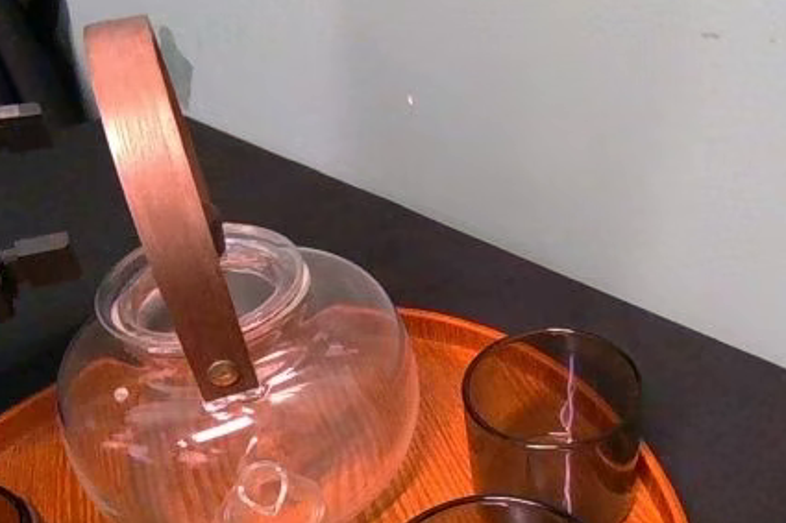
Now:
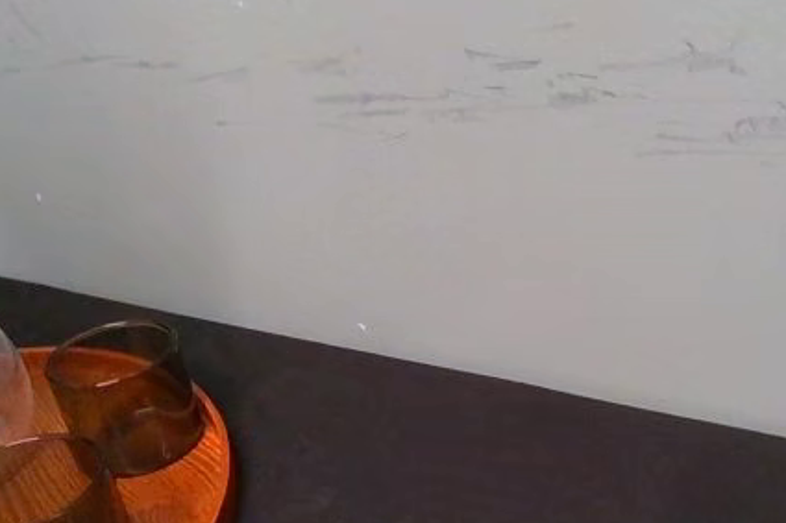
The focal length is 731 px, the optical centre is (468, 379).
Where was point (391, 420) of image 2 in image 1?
out of view
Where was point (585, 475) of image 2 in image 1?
out of view
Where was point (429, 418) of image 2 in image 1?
out of view
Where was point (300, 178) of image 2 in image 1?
out of view
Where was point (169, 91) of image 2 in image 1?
out of view
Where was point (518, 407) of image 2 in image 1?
out of view
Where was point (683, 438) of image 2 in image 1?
out of view
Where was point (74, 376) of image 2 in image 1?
[486, 394]
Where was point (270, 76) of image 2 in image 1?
out of view
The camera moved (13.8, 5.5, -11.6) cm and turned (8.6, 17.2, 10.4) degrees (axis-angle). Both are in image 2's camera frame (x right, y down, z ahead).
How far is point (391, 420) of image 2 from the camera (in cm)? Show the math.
Same point in image 1: out of view, so can't triangulate
Depth by eye ≈ 41.7 cm
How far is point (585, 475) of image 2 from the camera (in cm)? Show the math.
Same point in image 1: out of view, so can't triangulate
Depth by eye ≈ 36.8 cm
